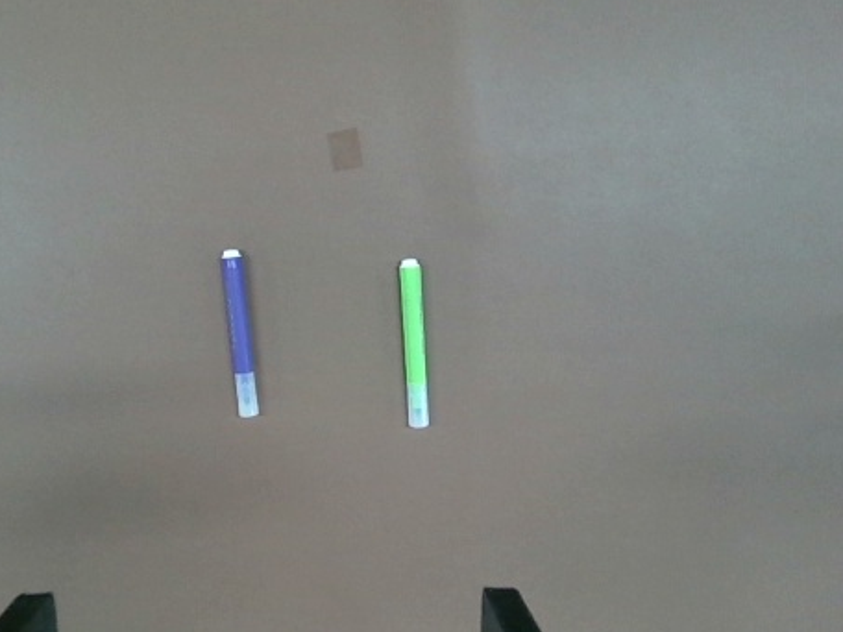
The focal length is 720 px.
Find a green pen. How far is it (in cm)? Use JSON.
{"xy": [409, 270], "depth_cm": 55.3}
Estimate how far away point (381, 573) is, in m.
0.587
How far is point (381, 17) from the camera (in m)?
0.539
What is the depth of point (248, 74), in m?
0.546
